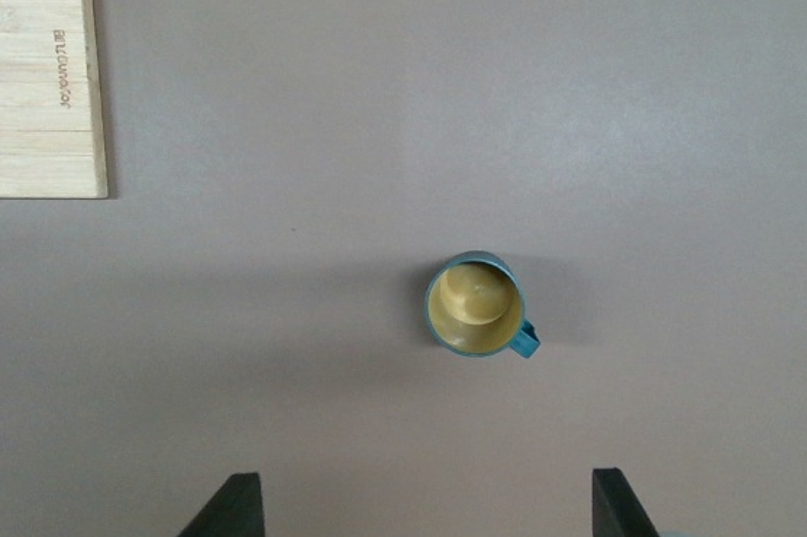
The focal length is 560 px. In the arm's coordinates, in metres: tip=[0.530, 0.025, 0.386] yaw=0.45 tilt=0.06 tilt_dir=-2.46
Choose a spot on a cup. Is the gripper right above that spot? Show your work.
Cup: pixel (474, 300)
Spot straight below the gripper: (476, 283)
Error right in the picture ≈ -0.002 m
Error up in the picture ≈ -0.017 m
Picture right, in the arm's axes = (cos(yaw), sin(yaw)) = (cos(0.45), sin(0.45)) = (0.900, 0.435)
Picture up, in the arm's axes = (-sin(yaw), cos(yaw)) = (-0.435, 0.900)
Move = error right × picture right + error up × picture up = -0.002 × (0.900, 0.435) + (-0.017) × (-0.435, 0.900) = (0.006, -0.016) m
Target = tip + move = (0.530, 0.025) + (0.006, -0.016) = (0.536, 0.009) m
Length of the move = √(0.006² + (-0.016)²) = 0.017 m
Lined up (within 0.02 m)? 0.017 < 0.02, so yes
